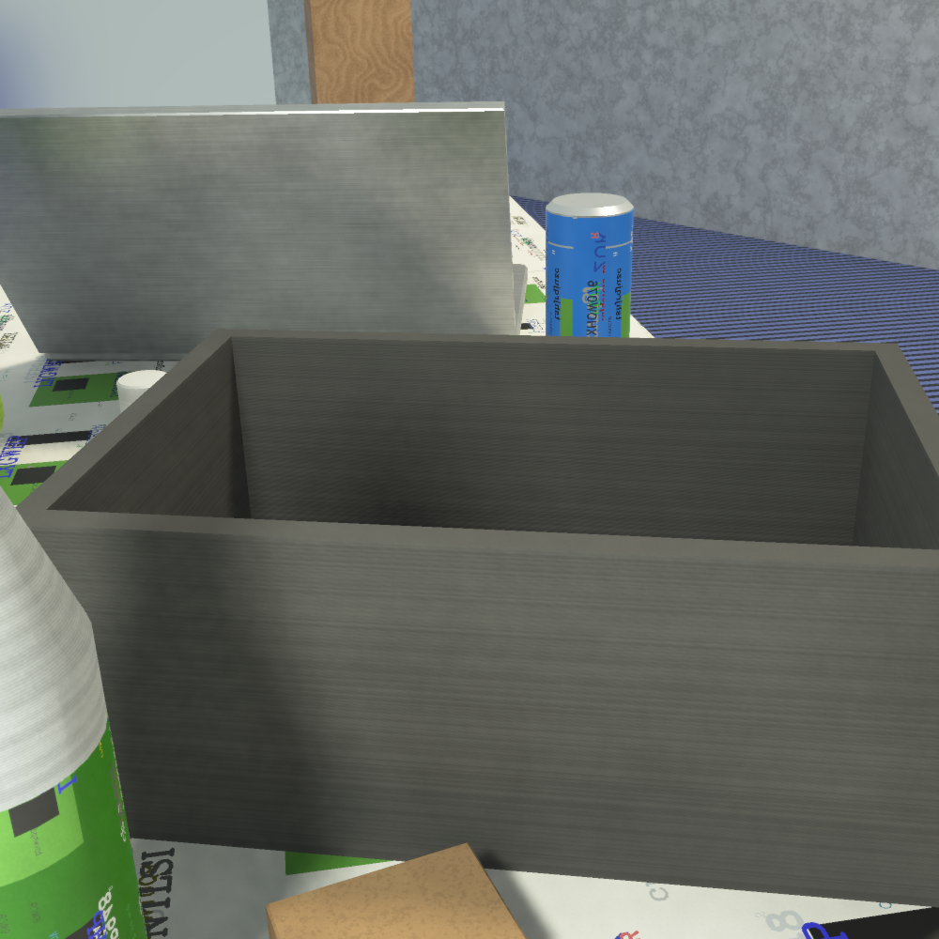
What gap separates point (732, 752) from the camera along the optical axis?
362mm

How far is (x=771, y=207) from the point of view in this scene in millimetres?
3945

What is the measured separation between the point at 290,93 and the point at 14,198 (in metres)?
5.159

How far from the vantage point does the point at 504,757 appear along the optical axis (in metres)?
0.375

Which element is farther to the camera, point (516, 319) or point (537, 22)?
point (537, 22)

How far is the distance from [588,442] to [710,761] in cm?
19.7

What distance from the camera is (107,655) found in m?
0.382

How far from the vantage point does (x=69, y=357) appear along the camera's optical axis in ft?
2.911

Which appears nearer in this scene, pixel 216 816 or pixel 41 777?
pixel 41 777

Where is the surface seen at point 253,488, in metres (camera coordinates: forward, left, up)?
(0.567, 0.103, -0.009)

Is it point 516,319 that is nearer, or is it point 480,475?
point 480,475

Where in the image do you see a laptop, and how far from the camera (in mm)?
(254, 223), 763 mm

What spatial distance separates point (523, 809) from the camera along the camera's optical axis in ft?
1.255

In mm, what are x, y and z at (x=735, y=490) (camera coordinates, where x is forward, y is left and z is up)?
(531, -118, -9)

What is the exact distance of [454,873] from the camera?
36.2cm

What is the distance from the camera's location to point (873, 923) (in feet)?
1.211

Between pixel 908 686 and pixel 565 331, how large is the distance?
1.385 feet

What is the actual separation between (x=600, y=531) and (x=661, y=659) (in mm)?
199
